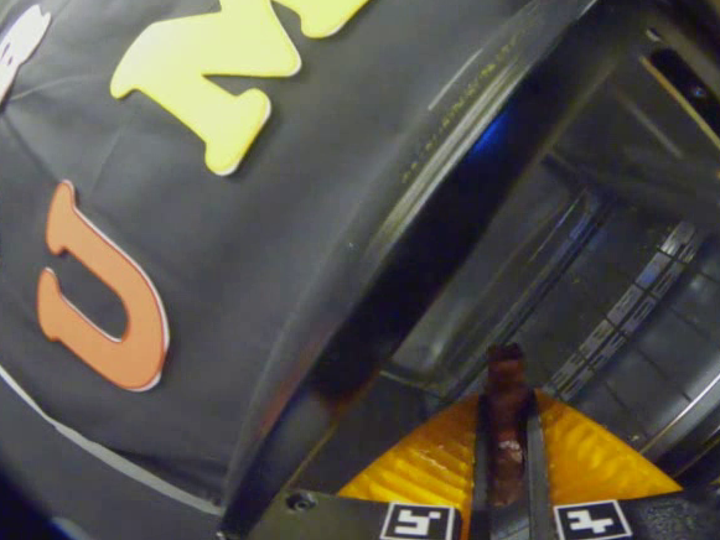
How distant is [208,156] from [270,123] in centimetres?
9.8

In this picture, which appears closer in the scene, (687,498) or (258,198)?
(687,498)

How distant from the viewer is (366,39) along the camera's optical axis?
0.417 m

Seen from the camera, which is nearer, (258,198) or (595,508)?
(595,508)

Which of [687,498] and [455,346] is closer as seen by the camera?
[687,498]

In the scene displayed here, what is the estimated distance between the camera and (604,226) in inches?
9.09

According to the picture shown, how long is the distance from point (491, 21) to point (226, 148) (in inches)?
14.93

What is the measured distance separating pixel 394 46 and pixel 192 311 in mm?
472

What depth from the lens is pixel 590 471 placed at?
0.252 ft

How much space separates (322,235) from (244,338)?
0.651 feet

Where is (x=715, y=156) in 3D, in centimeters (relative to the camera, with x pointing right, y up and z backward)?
(11.7, 4.5, -9.0)

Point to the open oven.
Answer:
[646,256]

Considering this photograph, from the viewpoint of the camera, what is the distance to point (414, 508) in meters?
0.070

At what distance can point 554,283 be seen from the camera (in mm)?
252

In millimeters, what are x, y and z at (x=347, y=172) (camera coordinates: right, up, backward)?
(-19, 130, -467)

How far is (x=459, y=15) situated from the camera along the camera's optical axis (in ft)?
1.275

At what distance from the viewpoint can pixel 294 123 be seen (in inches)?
18.06

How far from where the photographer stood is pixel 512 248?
0.278 m
